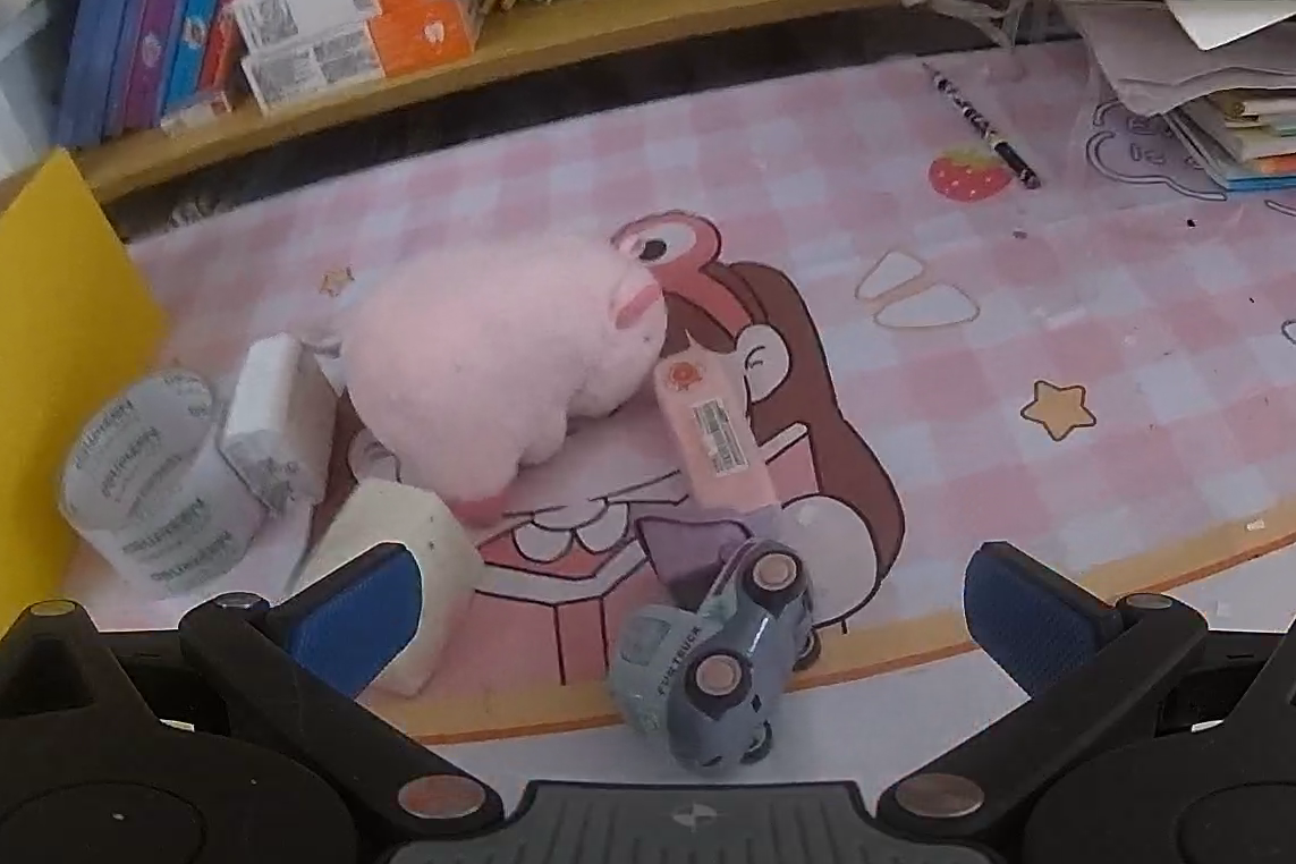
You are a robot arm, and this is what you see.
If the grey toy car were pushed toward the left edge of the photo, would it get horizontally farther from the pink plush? No
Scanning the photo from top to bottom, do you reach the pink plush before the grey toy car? Yes
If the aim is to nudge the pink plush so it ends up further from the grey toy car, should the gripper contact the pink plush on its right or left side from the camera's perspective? Right
